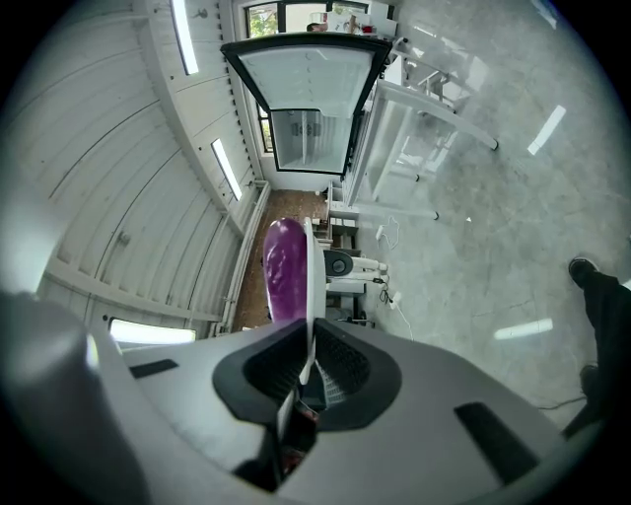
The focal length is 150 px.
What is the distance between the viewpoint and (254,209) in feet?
12.030

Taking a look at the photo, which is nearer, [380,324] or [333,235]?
[380,324]

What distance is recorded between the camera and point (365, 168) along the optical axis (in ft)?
2.482

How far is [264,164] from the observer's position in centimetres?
377.8

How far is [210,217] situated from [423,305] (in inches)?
132.84

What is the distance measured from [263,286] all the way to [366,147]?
127.46 inches

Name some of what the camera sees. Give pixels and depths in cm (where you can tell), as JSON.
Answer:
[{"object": "plate", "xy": [311, 281]}, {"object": "eggplant", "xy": [284, 265], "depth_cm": 12.5}]

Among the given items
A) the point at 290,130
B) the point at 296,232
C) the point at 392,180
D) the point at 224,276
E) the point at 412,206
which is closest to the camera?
the point at 296,232

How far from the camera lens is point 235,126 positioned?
2.503 metres

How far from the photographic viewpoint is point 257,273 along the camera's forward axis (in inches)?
131.67

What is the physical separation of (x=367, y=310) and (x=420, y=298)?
1.342 metres

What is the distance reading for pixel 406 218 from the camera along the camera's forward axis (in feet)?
4.856

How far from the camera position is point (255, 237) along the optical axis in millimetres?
3757

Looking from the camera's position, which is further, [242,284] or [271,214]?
[271,214]

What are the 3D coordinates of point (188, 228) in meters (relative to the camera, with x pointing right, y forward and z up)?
(-1.973, 1.919, 0.338)

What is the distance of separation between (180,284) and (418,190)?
332.8 cm

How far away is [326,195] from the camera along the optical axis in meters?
4.485

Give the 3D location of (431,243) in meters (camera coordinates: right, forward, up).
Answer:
(1.002, 1.094, 0.058)
